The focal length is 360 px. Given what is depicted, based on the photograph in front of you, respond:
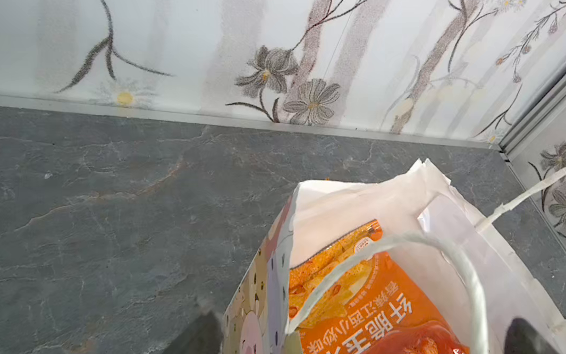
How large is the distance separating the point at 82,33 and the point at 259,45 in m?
0.213

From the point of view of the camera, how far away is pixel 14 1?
1.459ft

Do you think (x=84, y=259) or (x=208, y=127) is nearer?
(x=84, y=259)

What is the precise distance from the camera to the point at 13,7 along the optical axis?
449 millimetres

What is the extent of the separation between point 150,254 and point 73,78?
10.01 inches

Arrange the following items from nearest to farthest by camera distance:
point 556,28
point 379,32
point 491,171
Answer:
point 379,32 < point 556,28 < point 491,171

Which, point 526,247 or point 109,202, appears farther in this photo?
point 526,247

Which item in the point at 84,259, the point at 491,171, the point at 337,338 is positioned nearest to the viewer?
the point at 337,338

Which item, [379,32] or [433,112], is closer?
[379,32]

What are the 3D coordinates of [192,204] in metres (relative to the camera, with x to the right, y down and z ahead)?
(-0.106, 0.029, 0.491)

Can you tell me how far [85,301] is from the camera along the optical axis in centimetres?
40.3

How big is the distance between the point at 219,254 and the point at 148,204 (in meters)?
0.102

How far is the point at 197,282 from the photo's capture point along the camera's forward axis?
43.9cm

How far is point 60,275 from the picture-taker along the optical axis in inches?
16.15

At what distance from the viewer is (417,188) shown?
9.96 inches

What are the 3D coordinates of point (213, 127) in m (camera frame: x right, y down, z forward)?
(-0.099, -0.075, 0.574)

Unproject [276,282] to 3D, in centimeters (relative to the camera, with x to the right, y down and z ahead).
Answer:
(-0.1, 4.9, 19.2)

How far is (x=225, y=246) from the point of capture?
0.473 meters

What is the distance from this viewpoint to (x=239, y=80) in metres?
0.578

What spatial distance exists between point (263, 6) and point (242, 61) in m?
0.090

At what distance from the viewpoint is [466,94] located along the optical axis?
2.327ft

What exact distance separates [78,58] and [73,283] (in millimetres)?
264

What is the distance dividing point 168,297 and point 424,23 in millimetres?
522
